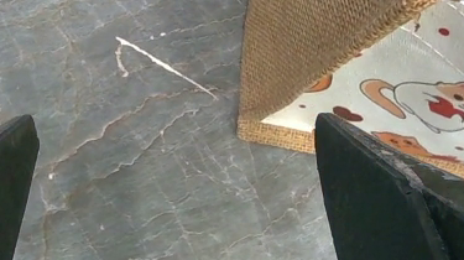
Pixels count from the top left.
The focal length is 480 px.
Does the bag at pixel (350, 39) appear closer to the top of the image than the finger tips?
yes

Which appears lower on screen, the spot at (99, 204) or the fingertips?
the spot at (99, 204)

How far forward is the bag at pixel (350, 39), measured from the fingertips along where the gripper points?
approximately 4.1 cm

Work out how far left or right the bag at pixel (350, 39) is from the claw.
6.6 cm right

